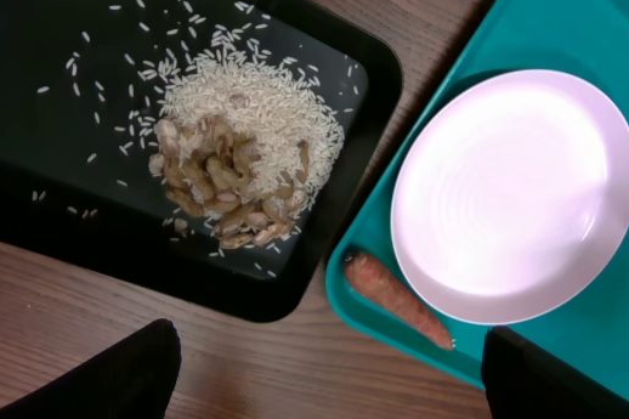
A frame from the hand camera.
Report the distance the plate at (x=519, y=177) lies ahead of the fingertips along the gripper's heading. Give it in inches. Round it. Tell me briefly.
8 inches forward.
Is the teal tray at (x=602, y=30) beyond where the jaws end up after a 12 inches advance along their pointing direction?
Nope.
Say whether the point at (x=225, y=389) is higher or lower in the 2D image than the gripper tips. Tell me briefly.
In the 2D image, the point at (x=225, y=389) appears lower than the gripper tips.
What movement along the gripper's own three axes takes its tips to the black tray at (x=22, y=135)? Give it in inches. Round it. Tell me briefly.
7 inches to the left, 0 inches up and 6 inches forward in the gripper frame.
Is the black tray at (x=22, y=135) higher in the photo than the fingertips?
Yep.
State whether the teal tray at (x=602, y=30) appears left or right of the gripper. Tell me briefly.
Should be right.
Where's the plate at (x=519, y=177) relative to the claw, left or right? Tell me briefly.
Looks like right.
